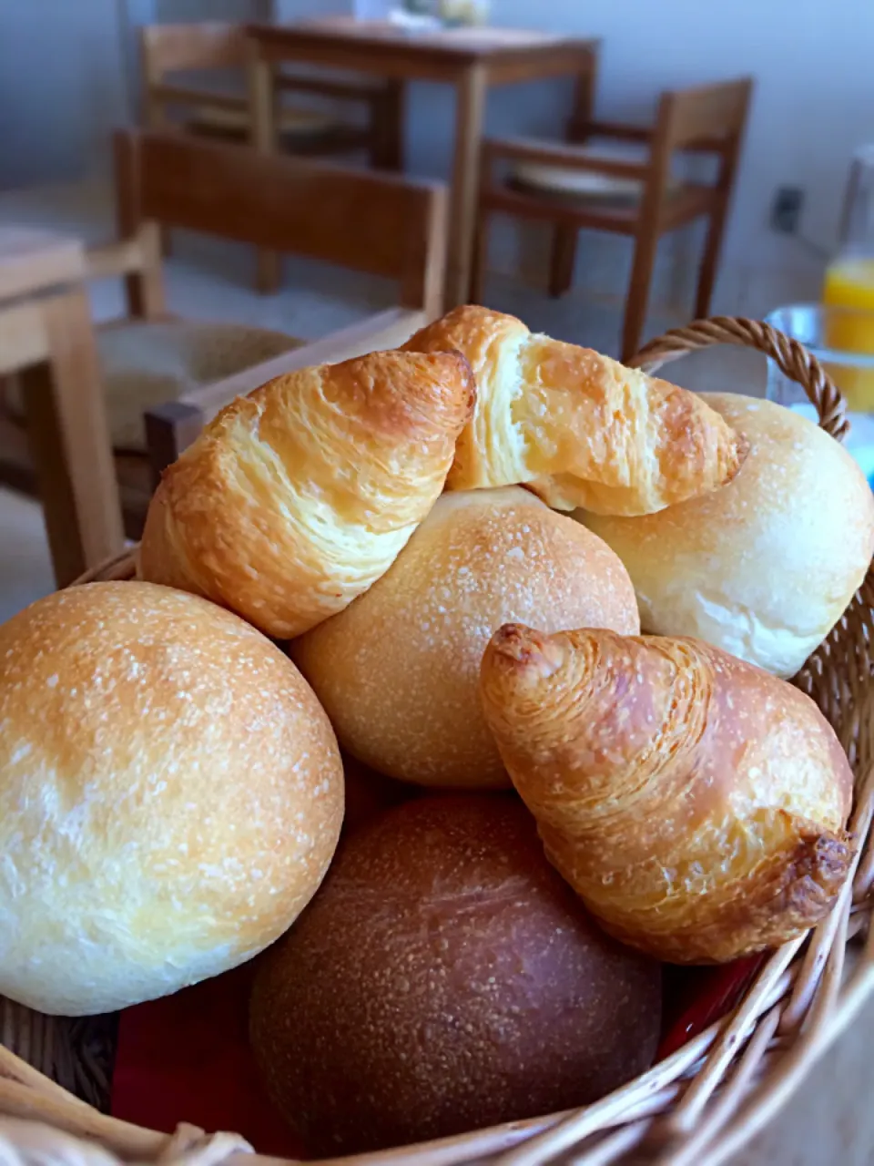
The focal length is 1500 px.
| real length of the croissant at column 673, row 785 | 9.3 centimetres. |
| object width the round bread roll at column 446, row 987 | 9.1 centimetres. |
| the croissant at column 673, row 785 width (real) | 6.3 centimetres. |
| the white bread roll at column 452, row 629 physical width | 7.8 centimetres. |
